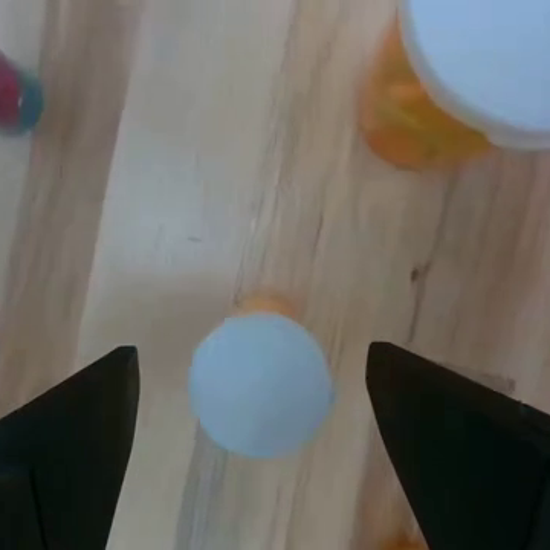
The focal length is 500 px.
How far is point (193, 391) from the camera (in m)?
0.095
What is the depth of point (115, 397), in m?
0.087
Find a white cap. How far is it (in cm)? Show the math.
Pixel: (263, 381)
Edges: (215, 327), (304, 441)
Apparent span = √((304 − 215)² + (441 − 327)²) = 145 px
True span ≈ 2.7 cm
Depth = focal length × true span ÷ apparent span = 500 × 2.7 ÷ 145 = 9.3 cm
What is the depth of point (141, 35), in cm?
14.9
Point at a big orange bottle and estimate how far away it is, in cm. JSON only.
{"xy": [520, 61], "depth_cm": 7.6}
